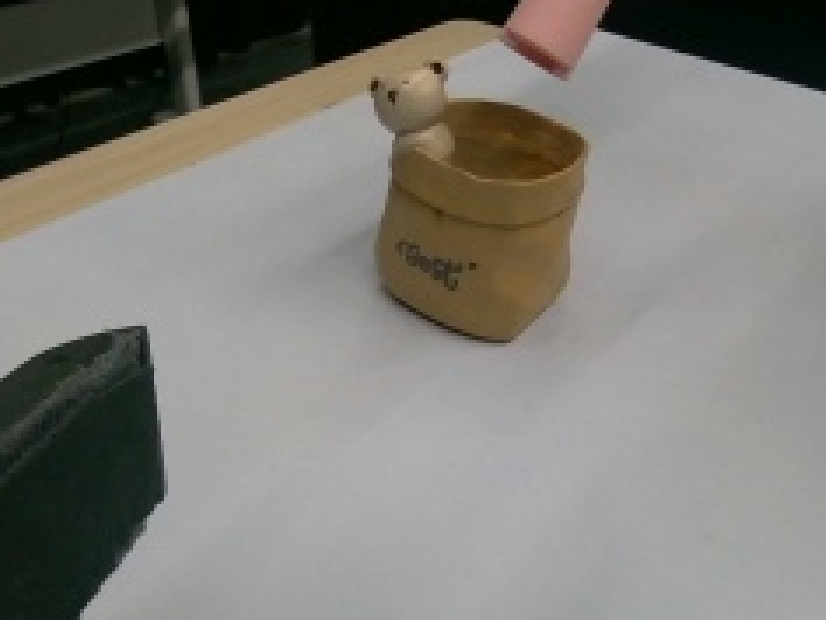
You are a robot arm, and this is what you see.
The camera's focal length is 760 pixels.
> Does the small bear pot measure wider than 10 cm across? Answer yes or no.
no
